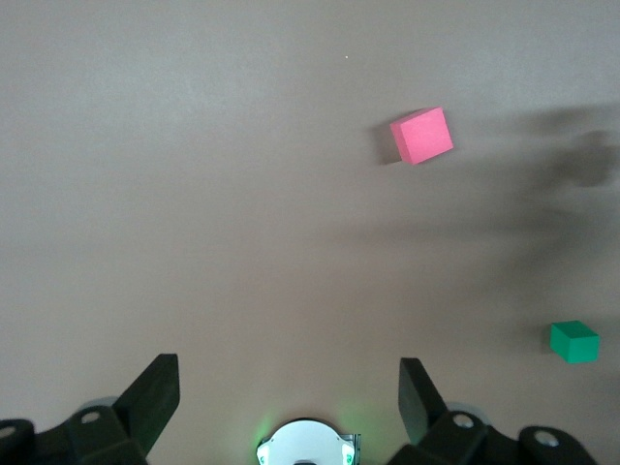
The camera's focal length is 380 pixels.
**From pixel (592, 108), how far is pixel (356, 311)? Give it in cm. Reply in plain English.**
I get 48.0 centimetres.

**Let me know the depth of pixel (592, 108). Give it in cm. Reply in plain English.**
That's 55.8 centimetres.

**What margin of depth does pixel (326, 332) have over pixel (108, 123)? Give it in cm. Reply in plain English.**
Roughly 11.0 centimetres farther from the camera.

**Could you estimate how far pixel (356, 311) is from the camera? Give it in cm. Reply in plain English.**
Roughly 65.0 centimetres from the viewpoint.

